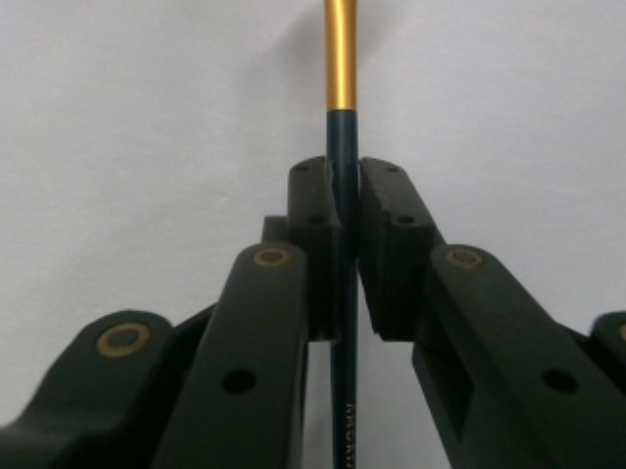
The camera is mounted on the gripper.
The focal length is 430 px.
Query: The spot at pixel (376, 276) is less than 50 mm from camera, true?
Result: No
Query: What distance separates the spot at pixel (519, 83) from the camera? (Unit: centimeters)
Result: About 13.7 cm
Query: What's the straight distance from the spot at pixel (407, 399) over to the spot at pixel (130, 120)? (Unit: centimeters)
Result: About 12.0 cm
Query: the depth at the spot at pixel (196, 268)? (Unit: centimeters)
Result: About 12.8 cm
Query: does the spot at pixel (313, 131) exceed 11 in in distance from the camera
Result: No
